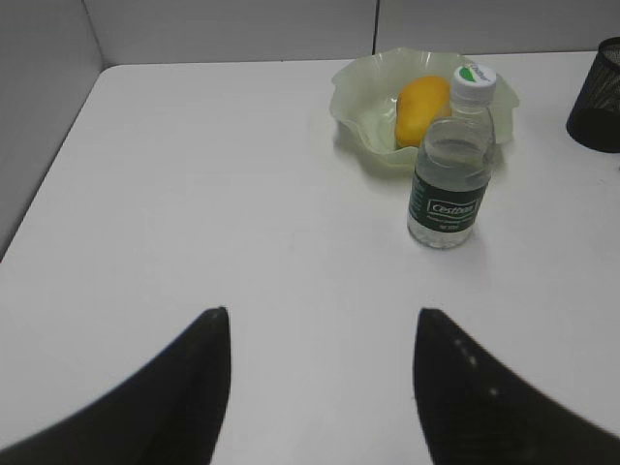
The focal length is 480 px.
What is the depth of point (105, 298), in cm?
42.4
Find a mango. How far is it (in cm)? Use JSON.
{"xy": [424, 96], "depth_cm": 53.7}
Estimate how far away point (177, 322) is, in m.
0.41
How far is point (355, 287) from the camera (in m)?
0.43
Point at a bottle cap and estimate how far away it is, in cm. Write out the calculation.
Position in the image: (472, 87)
Edge pixels: (451, 79), (494, 89)
Span in pixels = sqrt((494 - 451)^2 + (89 - 79)^2) = 44 px
Actual span ≈ 3.0 cm
Depth = focal length * actual span / span in pixels = 480 * 3.0 / 44 = 32.7 cm
